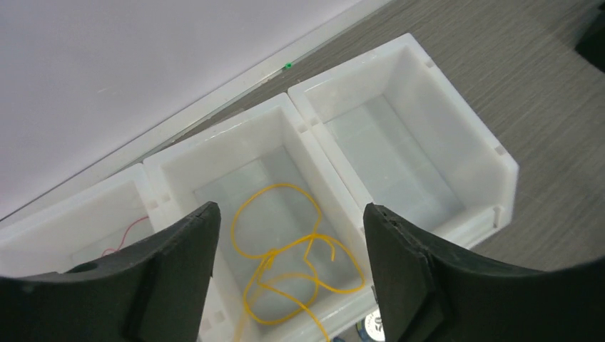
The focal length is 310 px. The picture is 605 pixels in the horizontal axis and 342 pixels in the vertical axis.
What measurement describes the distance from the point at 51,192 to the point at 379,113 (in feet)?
1.137

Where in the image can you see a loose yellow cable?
(286,246)

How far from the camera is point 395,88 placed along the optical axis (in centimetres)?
30.2

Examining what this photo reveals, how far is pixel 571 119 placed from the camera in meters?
0.329

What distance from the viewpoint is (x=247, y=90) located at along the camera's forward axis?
1.145 feet

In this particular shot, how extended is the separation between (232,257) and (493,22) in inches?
15.77

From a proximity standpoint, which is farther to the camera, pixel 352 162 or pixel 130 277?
pixel 352 162

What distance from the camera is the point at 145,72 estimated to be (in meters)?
0.273

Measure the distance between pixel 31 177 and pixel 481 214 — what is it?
0.404m

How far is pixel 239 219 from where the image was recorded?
290 millimetres

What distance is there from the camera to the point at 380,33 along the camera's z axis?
14.23 inches

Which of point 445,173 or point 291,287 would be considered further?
point 445,173

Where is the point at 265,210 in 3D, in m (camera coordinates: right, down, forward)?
(-0.035, 0.037, 0.293)

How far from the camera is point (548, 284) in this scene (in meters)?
0.044

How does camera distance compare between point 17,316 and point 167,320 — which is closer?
point 17,316

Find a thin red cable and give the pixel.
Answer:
(124, 236)

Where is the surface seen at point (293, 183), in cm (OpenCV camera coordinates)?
(-0.9, 1.1, 30.1)

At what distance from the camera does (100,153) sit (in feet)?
1.049

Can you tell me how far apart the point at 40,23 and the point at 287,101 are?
166mm
